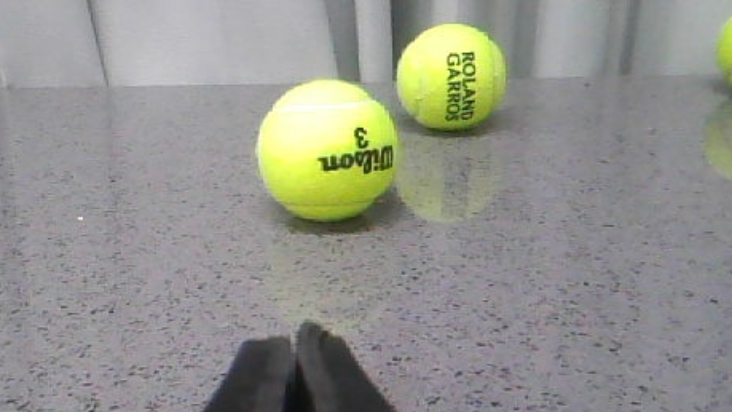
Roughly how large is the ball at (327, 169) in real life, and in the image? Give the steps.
True size ≈ 6.5 cm
Endpoints: (327, 80), (327, 221)
Size in pixels = 221 - 80 = 141 px
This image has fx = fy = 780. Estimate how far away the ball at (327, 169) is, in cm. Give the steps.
Distance from the camera = focal length * true size / size in pixels = 780 * 6.5 / 141 = 36.0 cm
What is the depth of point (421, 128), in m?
0.521
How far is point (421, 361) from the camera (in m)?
0.272
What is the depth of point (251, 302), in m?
0.317
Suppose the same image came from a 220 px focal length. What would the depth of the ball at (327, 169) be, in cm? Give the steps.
Distance from the camera = focal length * true size / size in pixels = 220 * 6.5 / 141 = 10.1 cm
